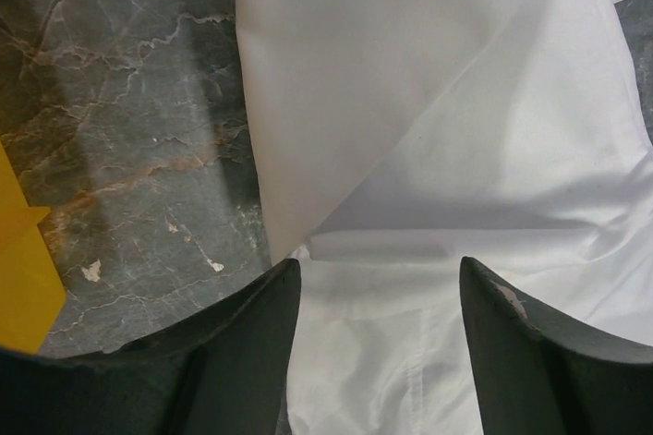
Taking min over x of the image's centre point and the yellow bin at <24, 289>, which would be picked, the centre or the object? the object
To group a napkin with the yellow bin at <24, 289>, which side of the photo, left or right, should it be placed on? left
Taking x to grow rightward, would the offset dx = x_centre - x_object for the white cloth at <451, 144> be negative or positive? negative
